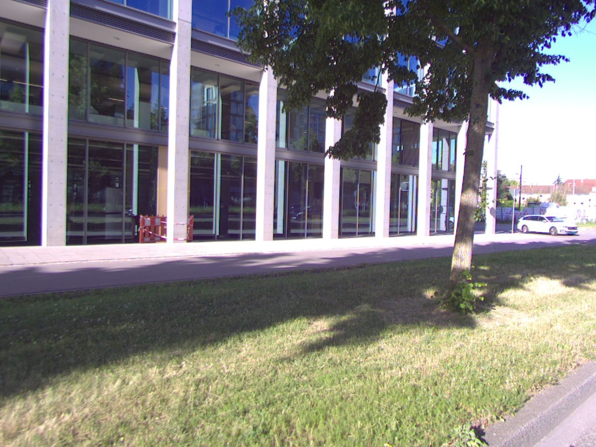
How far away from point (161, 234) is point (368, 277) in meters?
9.15

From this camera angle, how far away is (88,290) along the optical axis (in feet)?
23.7

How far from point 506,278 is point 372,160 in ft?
50.7

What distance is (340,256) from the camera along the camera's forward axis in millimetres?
12827

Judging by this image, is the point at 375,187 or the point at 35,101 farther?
the point at 375,187

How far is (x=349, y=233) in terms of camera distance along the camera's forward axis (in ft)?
75.3

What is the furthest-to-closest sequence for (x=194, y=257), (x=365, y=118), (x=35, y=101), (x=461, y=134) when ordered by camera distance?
(x=461, y=134)
(x=35, y=101)
(x=194, y=257)
(x=365, y=118)

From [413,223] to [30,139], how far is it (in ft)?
67.0

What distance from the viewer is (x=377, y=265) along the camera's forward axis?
1108cm

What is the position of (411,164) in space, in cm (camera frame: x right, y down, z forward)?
(702, -349, 2620)

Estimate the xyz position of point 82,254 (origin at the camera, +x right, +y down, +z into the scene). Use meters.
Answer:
(-5.31, 0.74, 10.65)

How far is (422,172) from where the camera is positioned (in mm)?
24243

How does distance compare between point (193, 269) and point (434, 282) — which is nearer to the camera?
point (434, 282)

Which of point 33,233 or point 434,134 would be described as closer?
point 33,233

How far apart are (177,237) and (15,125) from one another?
5864 millimetres

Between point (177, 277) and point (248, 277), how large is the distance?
1444 millimetres

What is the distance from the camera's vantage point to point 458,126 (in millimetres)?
27987

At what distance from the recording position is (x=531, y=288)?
767 cm

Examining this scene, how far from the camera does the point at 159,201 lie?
53.3 ft

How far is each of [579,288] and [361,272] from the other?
402cm

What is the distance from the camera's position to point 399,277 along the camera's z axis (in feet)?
28.4

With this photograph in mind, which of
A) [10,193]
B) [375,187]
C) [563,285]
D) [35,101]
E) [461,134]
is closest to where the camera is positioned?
[563,285]

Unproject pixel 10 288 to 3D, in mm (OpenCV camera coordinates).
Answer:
(-4638, 1001, 6972)
